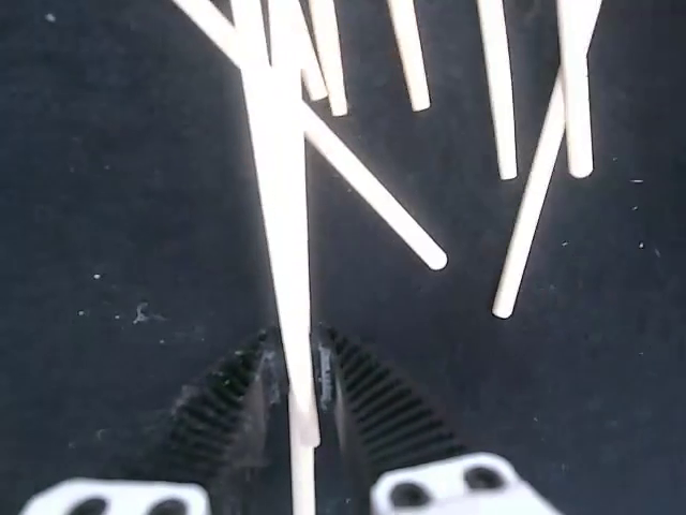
the spot at (115, 67) depth (from camera): 10.9cm.
the chopstick at (281, 205) depth (from camera): 11.1cm.
the spot at (26, 176) depth (from camera): 11.4cm.
the spot at (65, 338) depth (from camera): 13.2cm.
the spot at (218, 129) depth (from camera): 11.9cm.
the spot at (45, 148) depth (from camera): 11.3cm.
the spot at (210, 42) z-depth: 11.1cm.
